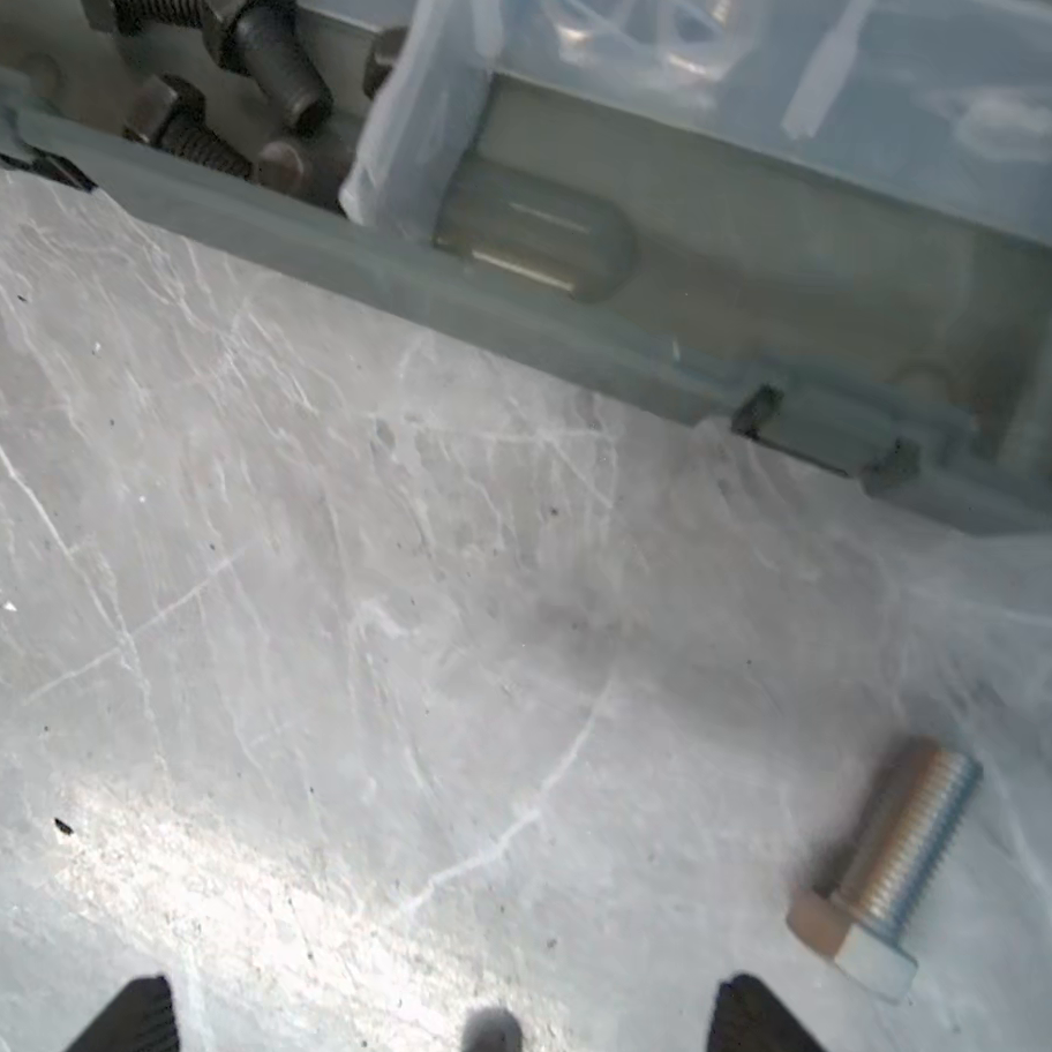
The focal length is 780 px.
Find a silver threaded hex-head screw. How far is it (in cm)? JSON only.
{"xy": [854, 919], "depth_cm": 15.6}
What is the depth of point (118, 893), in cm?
20.4
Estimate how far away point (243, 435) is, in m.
0.203
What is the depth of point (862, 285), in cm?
17.9
